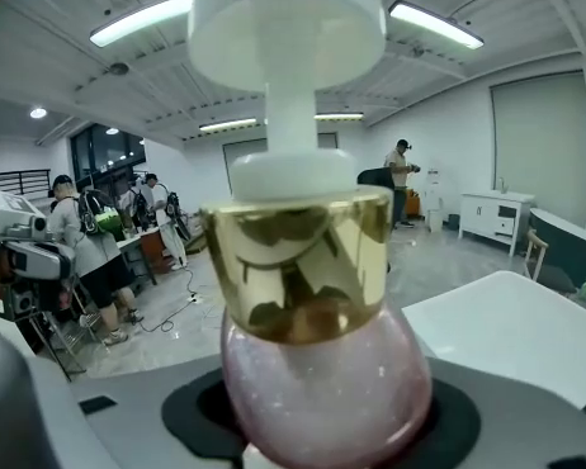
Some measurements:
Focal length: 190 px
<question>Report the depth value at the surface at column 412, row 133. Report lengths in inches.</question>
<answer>141.5 in.</answer>
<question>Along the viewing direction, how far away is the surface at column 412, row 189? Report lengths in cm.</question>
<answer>393.2 cm.</answer>
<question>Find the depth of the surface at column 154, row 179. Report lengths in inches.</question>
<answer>111.2 in.</answer>
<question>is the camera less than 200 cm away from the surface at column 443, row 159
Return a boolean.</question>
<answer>False</answer>
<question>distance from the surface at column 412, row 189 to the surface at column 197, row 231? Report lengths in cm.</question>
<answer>559.6 cm.</answer>
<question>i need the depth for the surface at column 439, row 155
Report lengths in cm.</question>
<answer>301.1 cm.</answer>
